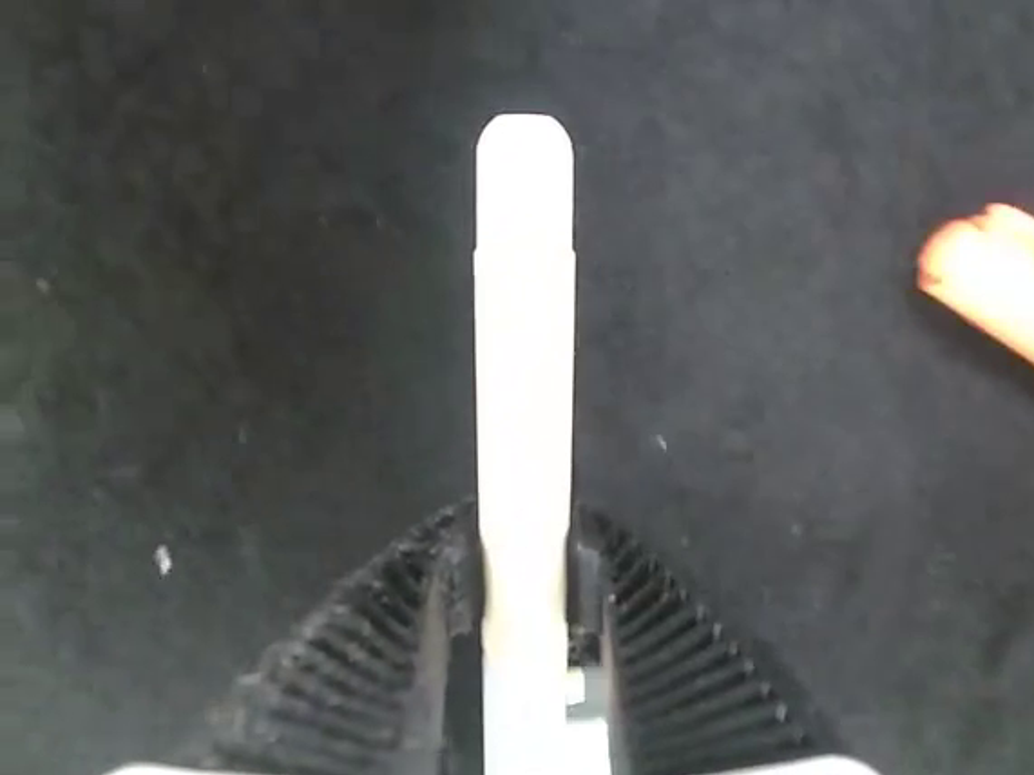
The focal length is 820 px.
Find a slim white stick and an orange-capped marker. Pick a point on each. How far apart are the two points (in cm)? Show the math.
Slim white stick: at (526, 261), depth ≈ 11.4 cm
Orange-capped marker: at (1033, 285), depth ≈ 12.5 cm
Difference in the image plane ≈ 7.7 cm
Depth difference = 12.5 − 11.4 = 1.1 cm
Distance = √(difference in the image plane² + depth difference²) = √(7.7² + 1.1²) = 7.8 cm
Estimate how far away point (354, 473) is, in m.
0.140
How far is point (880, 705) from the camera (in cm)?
15.6
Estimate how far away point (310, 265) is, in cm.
12.9
